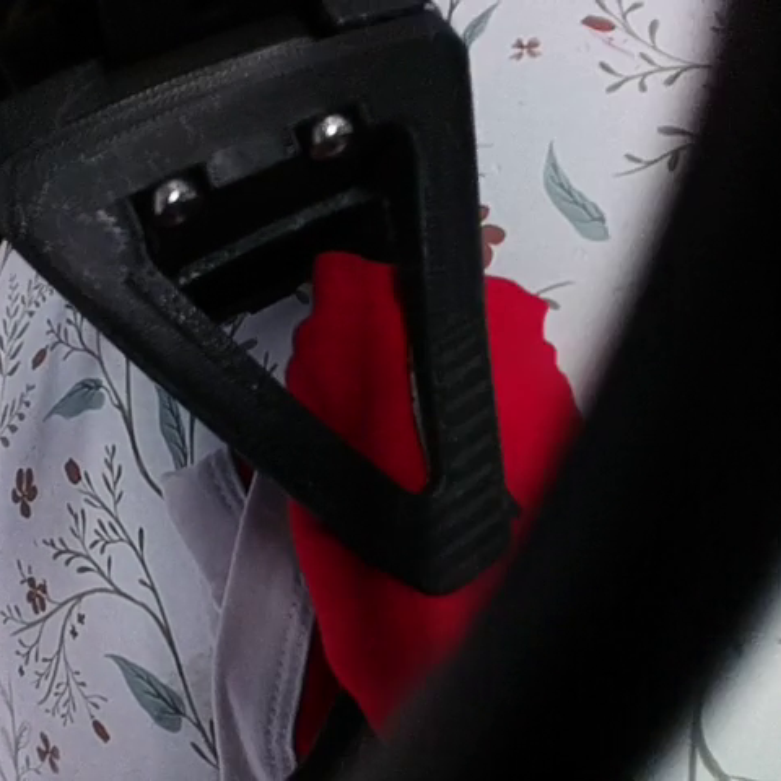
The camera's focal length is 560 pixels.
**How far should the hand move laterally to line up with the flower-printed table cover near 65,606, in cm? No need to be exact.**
12 centimeters to the left.

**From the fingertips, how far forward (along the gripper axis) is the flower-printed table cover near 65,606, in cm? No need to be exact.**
3 centimeters.

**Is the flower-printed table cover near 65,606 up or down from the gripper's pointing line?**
Down.

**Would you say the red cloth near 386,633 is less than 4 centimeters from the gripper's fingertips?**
Yes.

